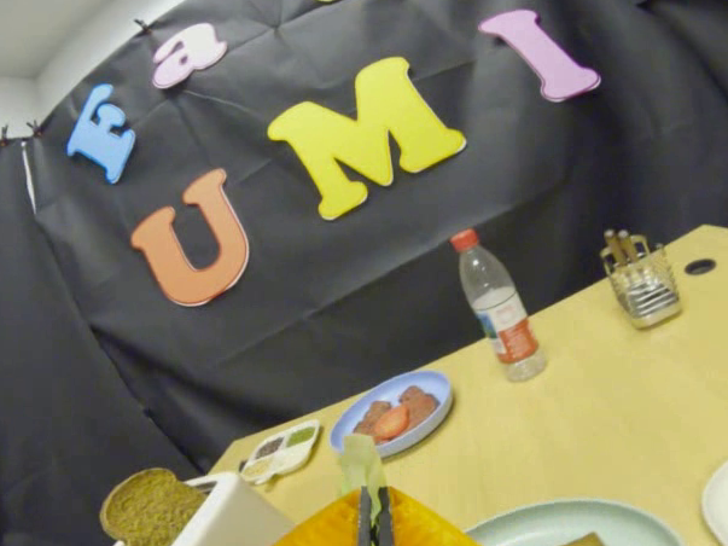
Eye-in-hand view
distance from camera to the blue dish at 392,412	52.6 cm
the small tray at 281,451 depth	59.4 cm
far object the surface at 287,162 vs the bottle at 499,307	the surface at 287,162
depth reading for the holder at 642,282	41.3 cm
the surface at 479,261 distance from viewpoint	47.0 cm
